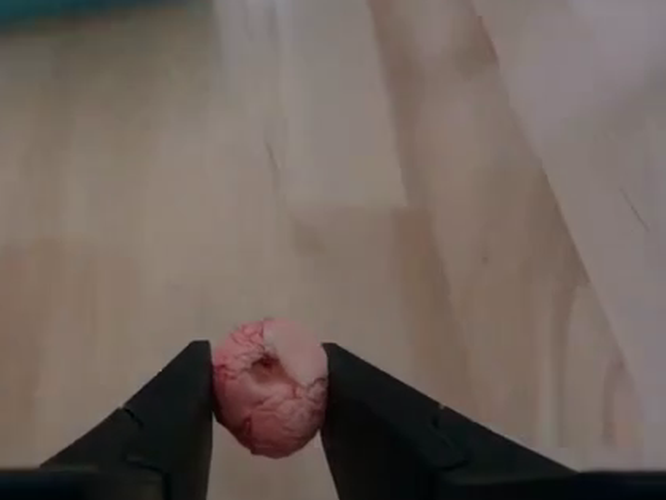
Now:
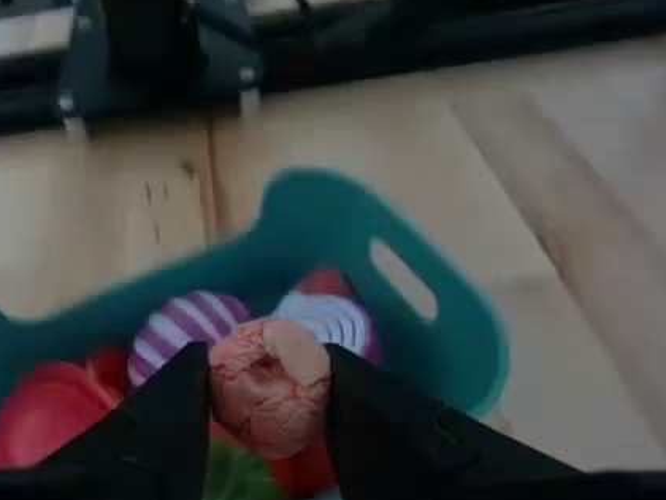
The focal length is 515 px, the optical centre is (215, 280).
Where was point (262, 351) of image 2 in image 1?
moved
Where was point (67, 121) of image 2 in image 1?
out of view
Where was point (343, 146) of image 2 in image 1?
out of view
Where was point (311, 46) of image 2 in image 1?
out of view
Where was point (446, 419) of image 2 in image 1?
on the gripper
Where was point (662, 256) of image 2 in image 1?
out of view
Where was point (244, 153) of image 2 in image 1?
out of view
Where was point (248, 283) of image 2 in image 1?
out of view
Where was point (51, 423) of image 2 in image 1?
out of view
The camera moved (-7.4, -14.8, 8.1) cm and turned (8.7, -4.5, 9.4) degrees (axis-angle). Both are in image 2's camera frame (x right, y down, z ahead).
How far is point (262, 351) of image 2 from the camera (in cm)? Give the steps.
In image 1: it moved, so can't triangulate
Depth ≈ 9.7 cm
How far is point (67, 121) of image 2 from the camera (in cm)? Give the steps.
In image 1: out of view, so can't triangulate
Depth ≈ 30.5 cm
